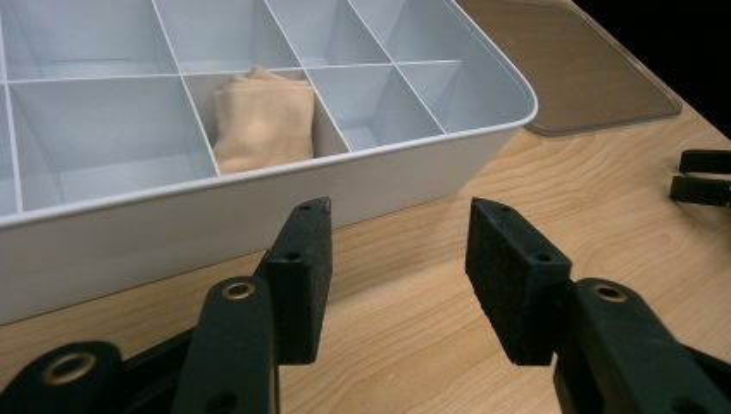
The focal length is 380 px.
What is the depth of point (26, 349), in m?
0.146
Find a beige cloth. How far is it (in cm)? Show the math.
Position in the image: (264, 102)
Edge pixels: (218, 120), (311, 120)
Size in the image = 311 − 218 = 93 px
True size ≈ 4.5 cm
Depth = focal length × true size ÷ size in the image = 380 × 4.5 ÷ 93 = 18.4 cm
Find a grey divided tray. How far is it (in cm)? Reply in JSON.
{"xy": [124, 213], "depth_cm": 11.5}
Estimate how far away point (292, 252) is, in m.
0.075
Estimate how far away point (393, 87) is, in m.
0.236
